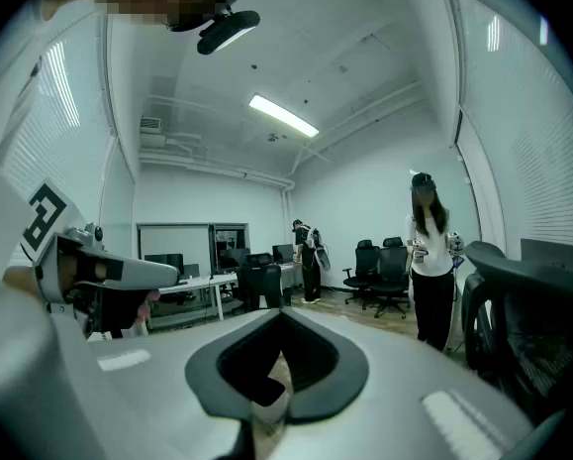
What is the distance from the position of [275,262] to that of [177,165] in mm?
2861

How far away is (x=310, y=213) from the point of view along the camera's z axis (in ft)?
12.844

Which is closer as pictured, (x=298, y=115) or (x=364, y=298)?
(x=298, y=115)

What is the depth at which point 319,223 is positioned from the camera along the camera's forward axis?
3.701 metres

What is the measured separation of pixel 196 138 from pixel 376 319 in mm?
4260

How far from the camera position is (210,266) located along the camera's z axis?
280.8 centimetres

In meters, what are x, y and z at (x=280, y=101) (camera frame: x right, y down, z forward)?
(-0.076, -2.315, 2.249)

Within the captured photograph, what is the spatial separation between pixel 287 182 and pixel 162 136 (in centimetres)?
290.3

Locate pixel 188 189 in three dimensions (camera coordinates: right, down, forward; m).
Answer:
(-1.924, -0.813, 2.582)

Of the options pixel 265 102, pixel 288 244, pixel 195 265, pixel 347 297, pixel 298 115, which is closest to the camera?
pixel 265 102

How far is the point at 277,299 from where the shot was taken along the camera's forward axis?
1.713m

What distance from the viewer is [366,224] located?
2.837 meters

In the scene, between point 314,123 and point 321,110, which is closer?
point 321,110

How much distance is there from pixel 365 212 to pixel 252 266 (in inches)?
95.64

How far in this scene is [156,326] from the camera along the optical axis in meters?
1.769

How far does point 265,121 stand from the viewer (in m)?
2.601

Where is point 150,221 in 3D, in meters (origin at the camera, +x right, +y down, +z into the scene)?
(-2.391, -0.173, 2.078)

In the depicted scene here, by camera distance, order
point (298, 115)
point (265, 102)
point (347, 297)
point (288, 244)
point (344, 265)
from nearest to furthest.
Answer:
point (265, 102)
point (298, 115)
point (347, 297)
point (344, 265)
point (288, 244)

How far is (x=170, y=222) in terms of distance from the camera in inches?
90.76

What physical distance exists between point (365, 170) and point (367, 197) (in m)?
0.584

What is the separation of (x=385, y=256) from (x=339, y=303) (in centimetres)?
122.0

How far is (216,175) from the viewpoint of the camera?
2985 millimetres

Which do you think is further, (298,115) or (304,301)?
(304,301)
